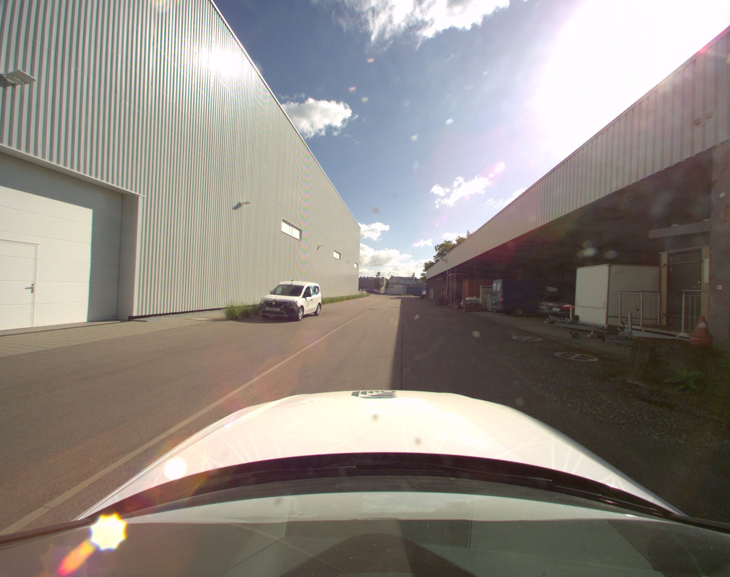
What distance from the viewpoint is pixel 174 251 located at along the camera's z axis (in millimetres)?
11207

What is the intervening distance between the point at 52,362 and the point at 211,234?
31.1 ft

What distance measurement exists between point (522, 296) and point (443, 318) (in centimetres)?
540

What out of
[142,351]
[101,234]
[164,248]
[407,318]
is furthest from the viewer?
[407,318]

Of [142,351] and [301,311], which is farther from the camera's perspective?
[301,311]

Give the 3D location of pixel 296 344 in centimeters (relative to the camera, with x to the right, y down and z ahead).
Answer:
(-204, 157, 756)

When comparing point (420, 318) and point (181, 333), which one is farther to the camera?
point (420, 318)

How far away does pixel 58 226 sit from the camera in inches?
312

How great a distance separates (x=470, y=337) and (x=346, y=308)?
47.1ft

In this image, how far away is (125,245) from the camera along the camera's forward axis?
967 cm

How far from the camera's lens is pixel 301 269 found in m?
25.3

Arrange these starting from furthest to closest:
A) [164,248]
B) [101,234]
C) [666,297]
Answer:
[164,248], [101,234], [666,297]

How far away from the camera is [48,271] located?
7745mm

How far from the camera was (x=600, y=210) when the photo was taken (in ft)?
38.0

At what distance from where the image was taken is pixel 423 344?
301 inches

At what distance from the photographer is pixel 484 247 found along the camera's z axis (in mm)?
16731

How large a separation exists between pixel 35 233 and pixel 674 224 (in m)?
16.9

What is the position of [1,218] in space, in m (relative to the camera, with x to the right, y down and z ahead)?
(-9.20, -1.69, 6.82)

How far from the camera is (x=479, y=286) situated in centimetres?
2401

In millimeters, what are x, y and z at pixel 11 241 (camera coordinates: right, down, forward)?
(-9222, -1161, 7019)

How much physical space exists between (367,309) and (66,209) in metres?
17.3

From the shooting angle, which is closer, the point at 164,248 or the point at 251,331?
the point at 251,331

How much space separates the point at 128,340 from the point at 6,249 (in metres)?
3.90
